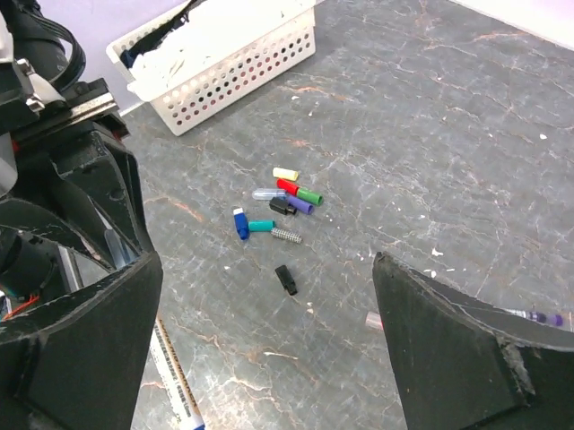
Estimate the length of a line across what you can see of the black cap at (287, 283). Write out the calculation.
True span ≈ 3.3 cm
Opposite edges: (279, 266), (293, 294)
Span in the image = √((293 - 279)² + (294 - 266)²) = 31 px
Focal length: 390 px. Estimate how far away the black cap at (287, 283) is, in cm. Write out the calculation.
Depth = focal length × true span / span in the image = 390 × 3.3 / 31 = 41.5 cm
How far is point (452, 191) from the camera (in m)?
0.436
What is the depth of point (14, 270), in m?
0.433
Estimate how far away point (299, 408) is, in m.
0.348
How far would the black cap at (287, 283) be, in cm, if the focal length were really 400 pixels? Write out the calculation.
Depth = focal length × true span / span in the image = 400 × 3.3 / 31 = 42.6 cm
